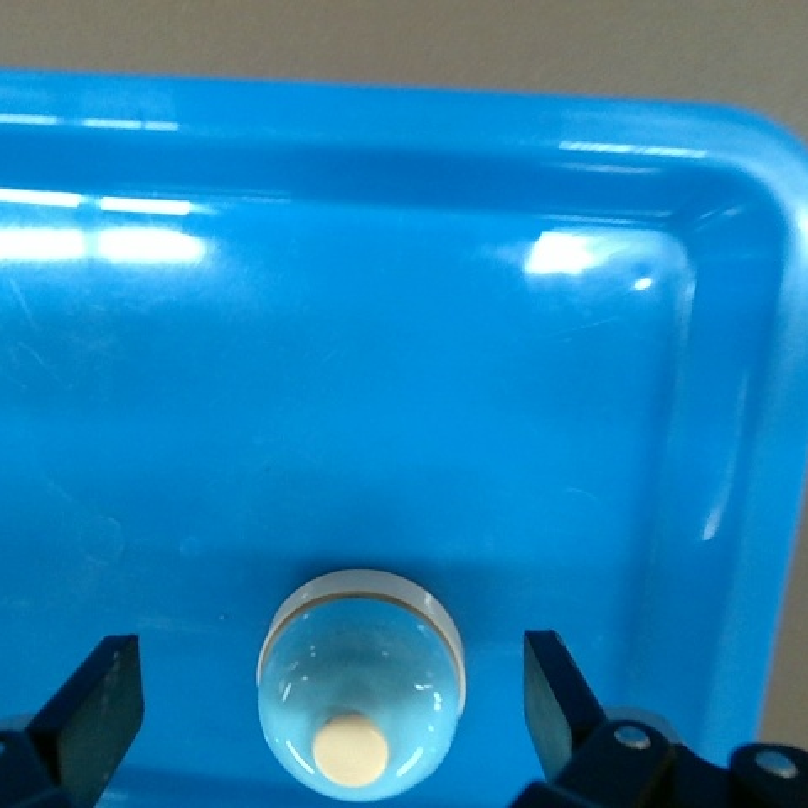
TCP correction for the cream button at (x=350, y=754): Right 0.005 m, down 0.030 m
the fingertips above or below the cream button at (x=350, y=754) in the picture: Above
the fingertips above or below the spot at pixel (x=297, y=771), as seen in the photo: Above
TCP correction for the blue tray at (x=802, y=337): Right 0.113 m, up 0.077 m
